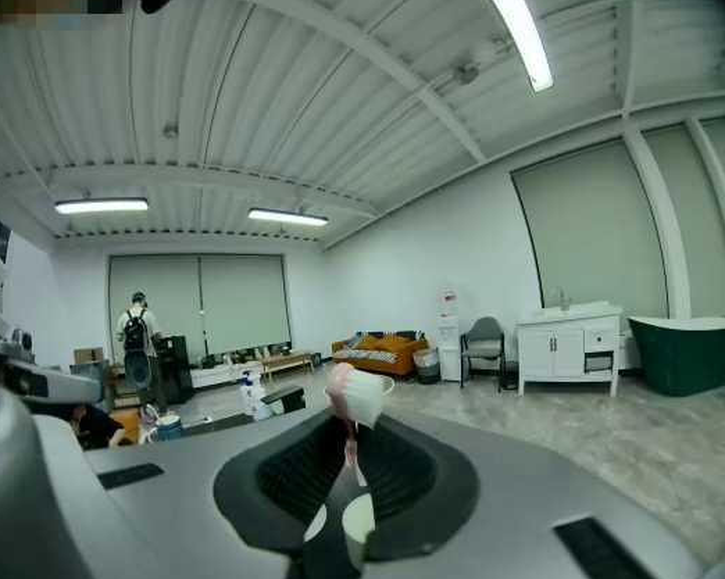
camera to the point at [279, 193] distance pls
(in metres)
2.546

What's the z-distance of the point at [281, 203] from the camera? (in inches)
123.4

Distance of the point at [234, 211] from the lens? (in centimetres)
303.5

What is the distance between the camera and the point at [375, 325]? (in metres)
4.097

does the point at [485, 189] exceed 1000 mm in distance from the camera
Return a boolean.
True

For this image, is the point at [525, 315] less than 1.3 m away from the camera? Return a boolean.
False

